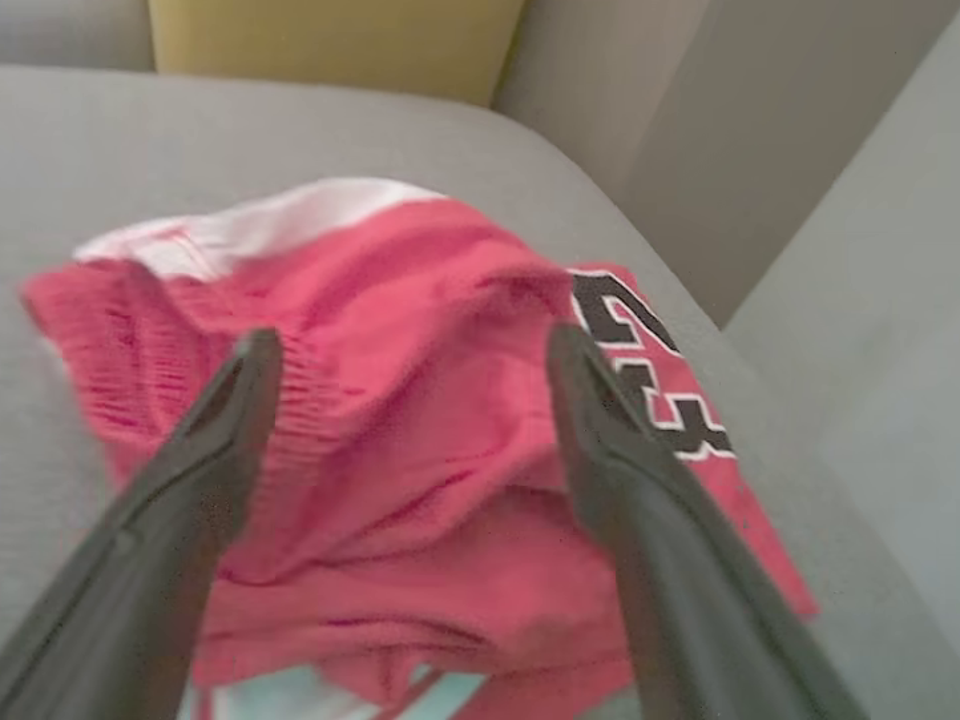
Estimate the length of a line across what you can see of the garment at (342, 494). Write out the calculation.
Real size ≈ 15.8 cm
Edge pixels: (321, 674), (379, 181)
Size in the image = √((379 - 321)² + (674 - 181)²) = 496 px
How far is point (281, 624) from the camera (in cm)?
15.5
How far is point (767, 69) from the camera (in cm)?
47.8
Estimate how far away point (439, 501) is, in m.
0.156
